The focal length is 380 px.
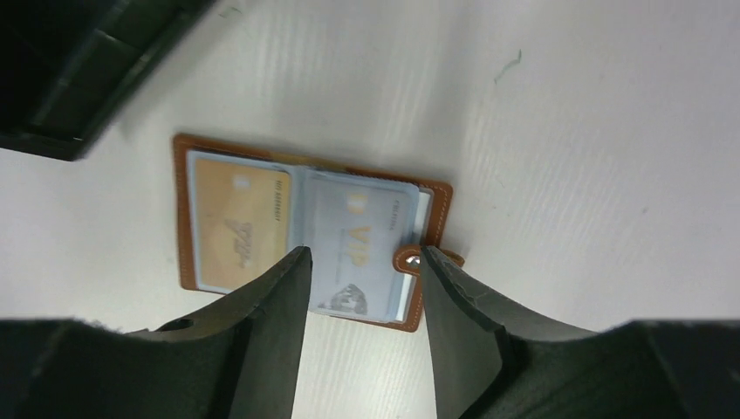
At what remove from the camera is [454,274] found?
110mm

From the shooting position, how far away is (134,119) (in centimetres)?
20.7

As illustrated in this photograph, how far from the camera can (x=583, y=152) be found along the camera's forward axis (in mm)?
187

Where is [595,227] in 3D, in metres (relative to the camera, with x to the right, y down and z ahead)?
(0.123, 0.009, 0.203)

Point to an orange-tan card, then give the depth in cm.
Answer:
(236, 223), 22.0 cm

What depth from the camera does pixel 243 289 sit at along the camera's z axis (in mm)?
99

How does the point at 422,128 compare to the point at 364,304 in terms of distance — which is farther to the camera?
the point at 364,304

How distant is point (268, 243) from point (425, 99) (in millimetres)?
120

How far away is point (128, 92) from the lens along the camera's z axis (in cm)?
17.3

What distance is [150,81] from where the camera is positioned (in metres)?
0.197

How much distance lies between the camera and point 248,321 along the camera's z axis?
75 millimetres

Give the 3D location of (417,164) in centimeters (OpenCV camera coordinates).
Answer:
(2.6, -2.4, 19.9)

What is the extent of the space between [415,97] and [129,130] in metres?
0.160

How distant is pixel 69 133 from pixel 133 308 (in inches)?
5.69

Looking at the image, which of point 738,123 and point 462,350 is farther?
point 738,123

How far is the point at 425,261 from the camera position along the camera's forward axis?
137mm

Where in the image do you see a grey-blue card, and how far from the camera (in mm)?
[359,239], 215 mm

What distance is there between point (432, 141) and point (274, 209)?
3.73 inches

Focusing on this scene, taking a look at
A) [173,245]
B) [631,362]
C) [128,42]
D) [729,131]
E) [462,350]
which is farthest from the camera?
[173,245]
